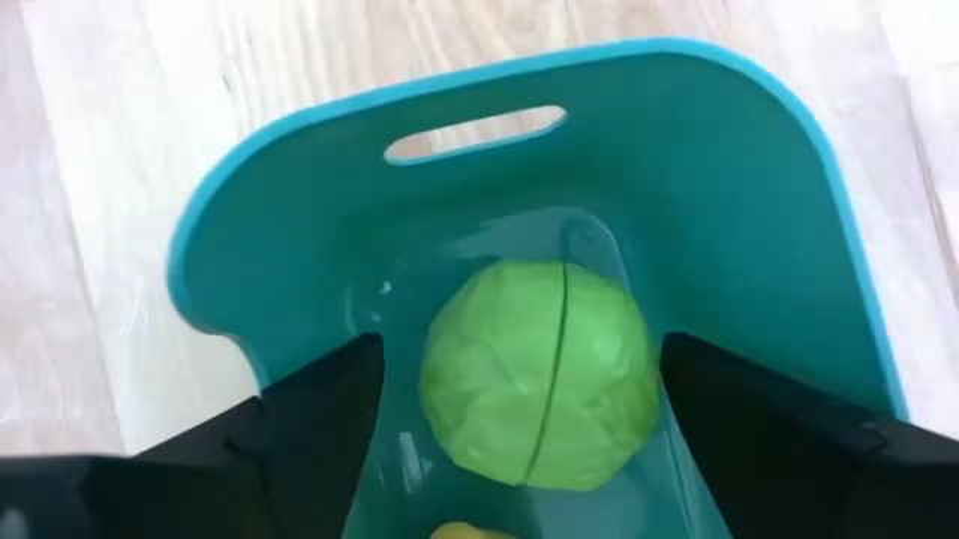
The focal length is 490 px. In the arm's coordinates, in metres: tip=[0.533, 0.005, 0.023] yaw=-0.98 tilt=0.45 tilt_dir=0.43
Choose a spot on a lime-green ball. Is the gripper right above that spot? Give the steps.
Lime-green ball: pixel (541, 373)
Spot straight below the gripper: (528, 358)
Gap right in the picture ≈ -0.001 m
Gap up in the picture ≈ 0.000 m
Picture right, in the arm's axes = (cos(yaw), sin(yaw)) = (cos(-0.98), sin(-0.98)) = (0.557, -0.830)
Picture up, in the arm's axes = (-sin(yaw), cos(yaw)) = (0.830, 0.557)
Move = gap right * picture right + gap up * picture up = -0.001 * (0.557, -0.830) + 0.000 * (0.830, 0.557) = (-0.001, 0.001) m
New position = tip + move = (0.533, 0.005) + (-0.001, 0.001) = (0.532, 0.006) m
Distance to move = sqrt((-0.001)^2 + 0.001^2) = 0.001 m
Lined up (within 0.02 m)? 0.001 < 0.02, so yes
